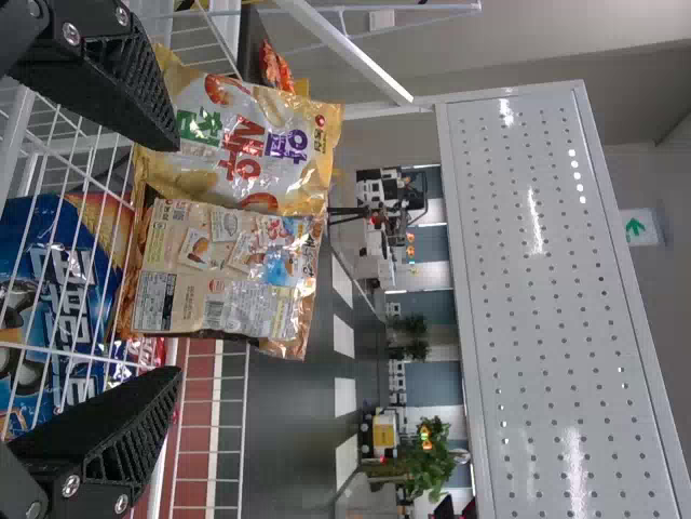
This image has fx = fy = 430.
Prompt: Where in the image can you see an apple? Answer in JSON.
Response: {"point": null}

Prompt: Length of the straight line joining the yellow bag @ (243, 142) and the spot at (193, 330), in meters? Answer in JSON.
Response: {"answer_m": 0.225}

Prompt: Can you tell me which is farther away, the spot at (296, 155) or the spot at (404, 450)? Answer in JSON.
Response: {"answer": "spot at (404, 450)"}

